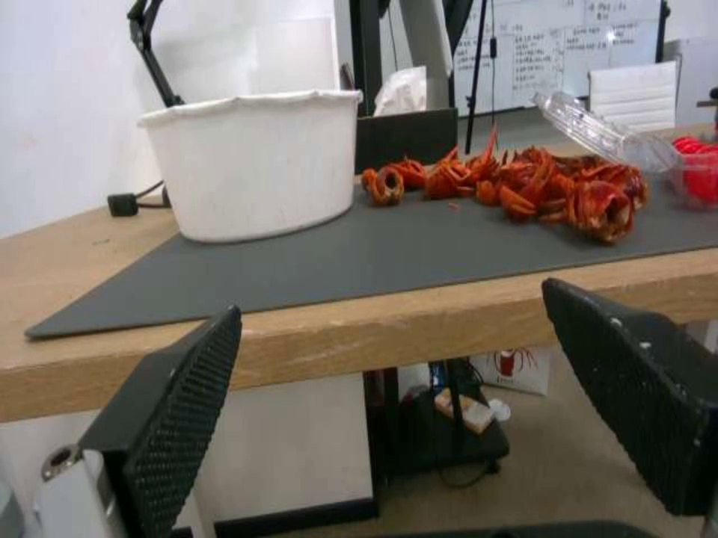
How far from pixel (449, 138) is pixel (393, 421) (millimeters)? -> 821 mm.
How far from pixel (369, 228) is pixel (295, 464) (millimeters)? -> 879 mm.
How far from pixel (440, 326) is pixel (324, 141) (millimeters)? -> 197 mm.
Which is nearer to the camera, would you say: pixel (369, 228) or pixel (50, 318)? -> Pixel (50, 318).
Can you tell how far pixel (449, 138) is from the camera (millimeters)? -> 702 mm.
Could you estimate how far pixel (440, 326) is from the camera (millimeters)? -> 167 mm.
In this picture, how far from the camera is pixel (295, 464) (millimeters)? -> 1045 mm.
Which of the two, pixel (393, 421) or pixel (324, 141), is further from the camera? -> Pixel (393, 421).
